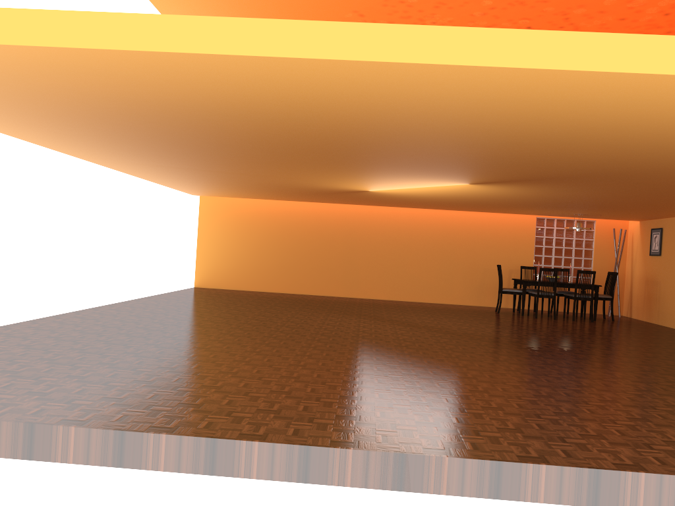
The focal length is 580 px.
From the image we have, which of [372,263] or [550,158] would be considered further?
[372,263]

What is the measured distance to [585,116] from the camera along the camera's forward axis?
331cm

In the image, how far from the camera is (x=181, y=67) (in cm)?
284

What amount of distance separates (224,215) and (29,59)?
827cm

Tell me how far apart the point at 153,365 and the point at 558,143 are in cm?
322

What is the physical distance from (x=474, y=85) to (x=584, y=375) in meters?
2.87

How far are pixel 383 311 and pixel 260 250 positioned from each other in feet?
10.7

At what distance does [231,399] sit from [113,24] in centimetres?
200

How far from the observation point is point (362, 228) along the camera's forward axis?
10972 mm

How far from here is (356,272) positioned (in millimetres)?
10972

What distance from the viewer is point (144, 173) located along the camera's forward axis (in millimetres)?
7606

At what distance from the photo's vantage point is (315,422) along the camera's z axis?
9.65 feet

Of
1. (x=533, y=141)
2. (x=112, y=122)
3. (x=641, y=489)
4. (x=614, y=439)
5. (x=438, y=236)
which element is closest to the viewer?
(x=641, y=489)

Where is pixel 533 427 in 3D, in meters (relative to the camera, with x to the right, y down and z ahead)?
(1.04, 0.93, 3.10)

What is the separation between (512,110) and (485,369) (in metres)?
2.23

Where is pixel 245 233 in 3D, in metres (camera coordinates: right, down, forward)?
(-1.74, -0.37, 11.08)

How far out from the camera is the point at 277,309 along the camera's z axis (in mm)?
8068

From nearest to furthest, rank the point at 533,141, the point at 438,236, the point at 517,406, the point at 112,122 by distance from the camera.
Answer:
the point at 517,406 → the point at 533,141 → the point at 112,122 → the point at 438,236

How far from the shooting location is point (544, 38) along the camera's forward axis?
2.53 m

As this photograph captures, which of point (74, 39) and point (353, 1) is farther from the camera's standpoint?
point (353, 1)

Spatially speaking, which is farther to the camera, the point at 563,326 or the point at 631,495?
the point at 563,326

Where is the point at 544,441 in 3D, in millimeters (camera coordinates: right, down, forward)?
(1012, 925, 2863)

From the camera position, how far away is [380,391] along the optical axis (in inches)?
146
